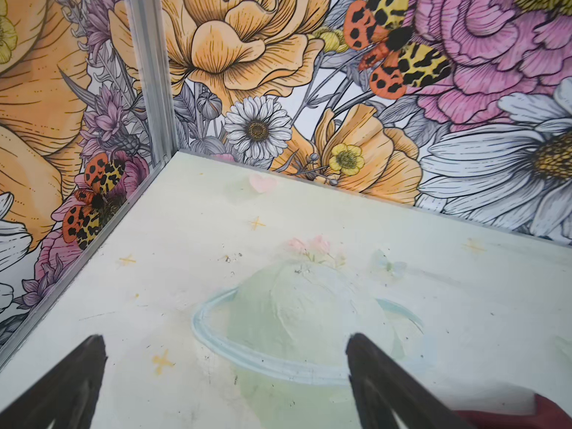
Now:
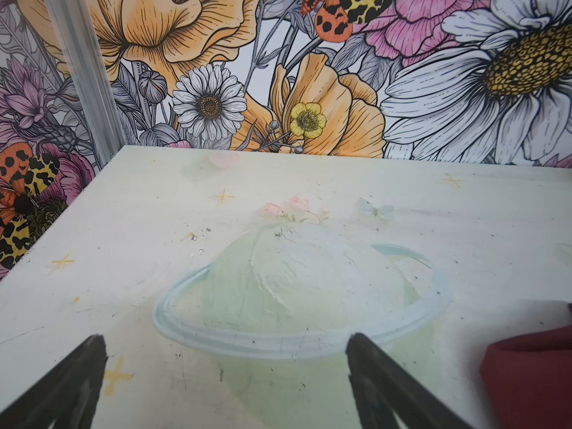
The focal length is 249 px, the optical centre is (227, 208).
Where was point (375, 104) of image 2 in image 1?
[415, 158]
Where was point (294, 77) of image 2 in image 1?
[340, 121]
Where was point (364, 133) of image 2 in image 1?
[400, 181]
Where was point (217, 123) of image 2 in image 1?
[262, 146]
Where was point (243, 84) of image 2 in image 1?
[291, 117]
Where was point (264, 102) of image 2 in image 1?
[308, 137]
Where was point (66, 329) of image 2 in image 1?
[130, 317]
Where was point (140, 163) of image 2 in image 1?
[189, 174]
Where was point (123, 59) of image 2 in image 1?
[187, 79]
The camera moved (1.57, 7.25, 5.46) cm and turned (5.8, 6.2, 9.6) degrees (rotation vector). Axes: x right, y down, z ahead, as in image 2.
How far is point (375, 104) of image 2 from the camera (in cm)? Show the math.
Match in image 1: (415, 158)
Lens distortion: small, but non-square pixels can throw off triangulation
Depth by eye ≈ 38.9 cm
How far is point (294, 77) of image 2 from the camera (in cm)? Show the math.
Match in image 1: (340, 121)
Lens distortion: small, but non-square pixels can throw off triangulation
Depth by eye ≈ 38.6 cm
